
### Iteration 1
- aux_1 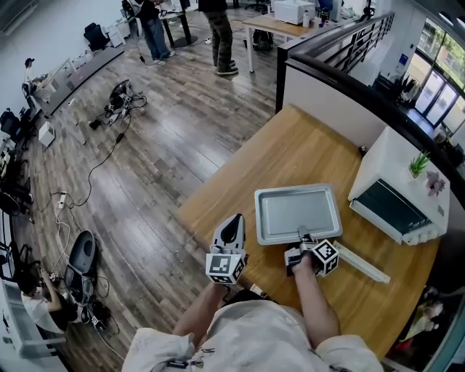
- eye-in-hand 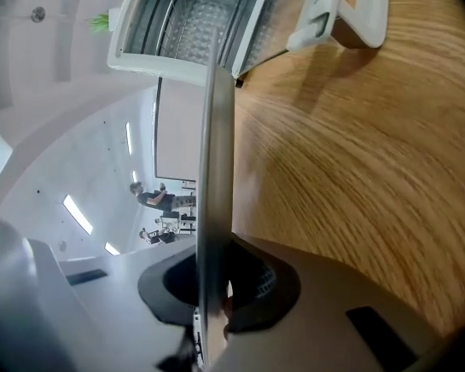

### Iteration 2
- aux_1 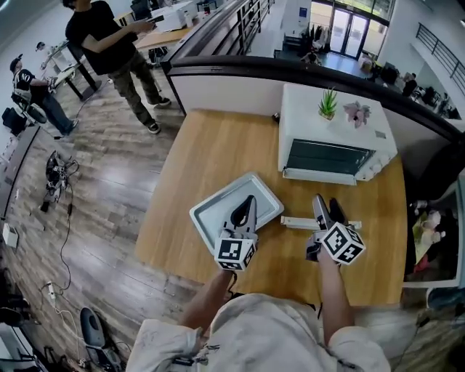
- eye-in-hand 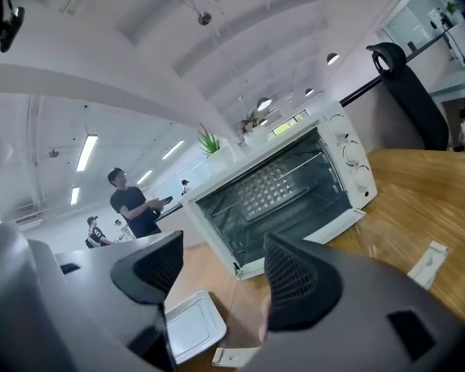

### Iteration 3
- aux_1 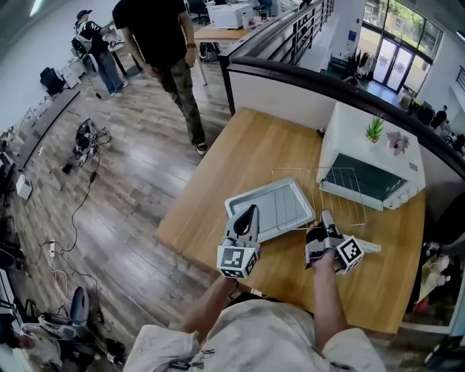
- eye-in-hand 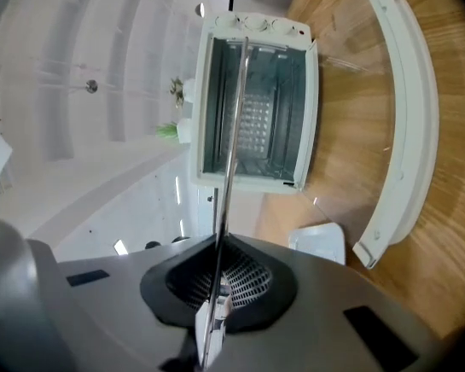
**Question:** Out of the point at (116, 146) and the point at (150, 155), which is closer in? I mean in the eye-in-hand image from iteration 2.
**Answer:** The point at (116, 146)

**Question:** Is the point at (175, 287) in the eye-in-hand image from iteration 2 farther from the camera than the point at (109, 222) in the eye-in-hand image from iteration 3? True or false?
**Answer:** False

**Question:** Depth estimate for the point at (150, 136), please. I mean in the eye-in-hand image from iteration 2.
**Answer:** Approximately 395.3 centimetres

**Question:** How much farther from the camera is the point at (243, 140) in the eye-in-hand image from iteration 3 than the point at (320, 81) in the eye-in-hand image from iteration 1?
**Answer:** 39.5 centimetres

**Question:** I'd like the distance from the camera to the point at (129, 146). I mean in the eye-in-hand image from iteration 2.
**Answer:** Approximately 354.8 centimetres

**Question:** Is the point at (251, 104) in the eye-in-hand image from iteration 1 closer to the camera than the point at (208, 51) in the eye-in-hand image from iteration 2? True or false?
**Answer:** True

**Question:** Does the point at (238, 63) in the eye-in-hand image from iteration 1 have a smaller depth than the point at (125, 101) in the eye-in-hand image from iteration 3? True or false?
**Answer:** True

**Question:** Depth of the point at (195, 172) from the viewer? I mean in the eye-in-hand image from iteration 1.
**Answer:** Approximately 71.7 centimetres

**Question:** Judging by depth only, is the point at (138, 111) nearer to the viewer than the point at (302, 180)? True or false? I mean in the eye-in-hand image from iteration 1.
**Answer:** False

